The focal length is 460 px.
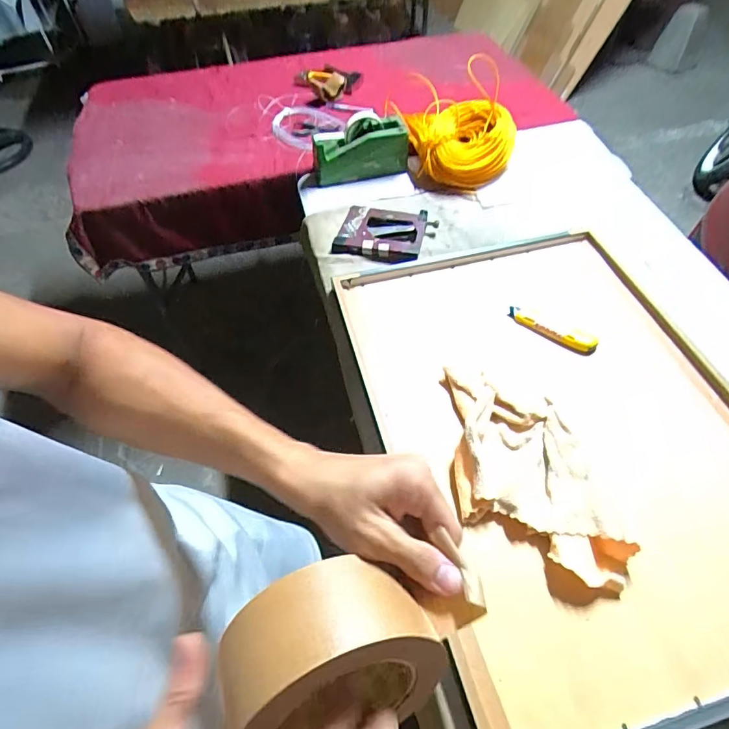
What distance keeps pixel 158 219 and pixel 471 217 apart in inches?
26.72

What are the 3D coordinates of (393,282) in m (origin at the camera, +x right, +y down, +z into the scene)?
(0.050, -0.143, 0.803)

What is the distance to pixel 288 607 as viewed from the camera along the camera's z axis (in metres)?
0.225

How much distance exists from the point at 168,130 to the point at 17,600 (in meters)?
1.131

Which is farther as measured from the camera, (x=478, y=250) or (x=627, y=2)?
(x=627, y=2)

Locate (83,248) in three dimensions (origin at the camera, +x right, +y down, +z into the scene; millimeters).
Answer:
(-614, -253, 1011)

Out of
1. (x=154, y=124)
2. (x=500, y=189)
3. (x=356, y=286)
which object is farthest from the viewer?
(x=154, y=124)

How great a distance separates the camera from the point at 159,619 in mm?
314

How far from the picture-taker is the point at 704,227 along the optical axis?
126.0 cm

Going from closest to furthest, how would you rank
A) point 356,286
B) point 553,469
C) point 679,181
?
point 553,469 < point 356,286 < point 679,181

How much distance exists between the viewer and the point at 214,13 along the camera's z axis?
171.4 cm

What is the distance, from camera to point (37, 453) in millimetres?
232

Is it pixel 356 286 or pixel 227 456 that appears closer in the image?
pixel 227 456

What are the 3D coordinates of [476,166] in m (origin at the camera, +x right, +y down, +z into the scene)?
(0.223, -0.395, 0.921)

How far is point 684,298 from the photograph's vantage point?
873 millimetres

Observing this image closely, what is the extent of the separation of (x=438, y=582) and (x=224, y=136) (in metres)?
1.060

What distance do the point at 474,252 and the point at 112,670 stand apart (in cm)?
76.8

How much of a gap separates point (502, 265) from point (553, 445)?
1.190 ft

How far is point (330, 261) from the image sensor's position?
84.3cm

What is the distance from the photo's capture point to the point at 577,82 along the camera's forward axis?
2.309m

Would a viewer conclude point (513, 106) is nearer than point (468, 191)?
No

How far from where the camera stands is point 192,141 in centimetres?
105.4

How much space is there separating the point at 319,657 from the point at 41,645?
12.9 centimetres
